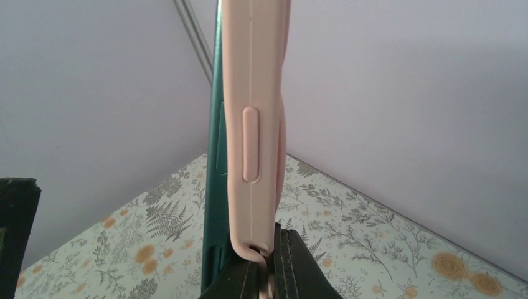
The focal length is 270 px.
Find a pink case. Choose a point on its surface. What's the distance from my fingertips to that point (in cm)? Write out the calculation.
Where the fingertips would meet: pixel (270, 247), depth ≈ 9.5 cm
Pink case: pixel (255, 125), depth ≈ 6.2 cm
Ahead = object depth - fingertip depth = 6.2 - 9.5 = -3.3 cm
Right of the fingertips ≈ -0.4 cm
Down from the fingertips ≈ -4.0 cm
Straight-line distance = √(ahead² + right² + down²) = √((-3.3)² + (-0.4)² + (-4.0)²) = 5.2 cm
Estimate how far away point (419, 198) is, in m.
0.396
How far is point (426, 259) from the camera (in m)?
0.376
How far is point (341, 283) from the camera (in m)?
0.385
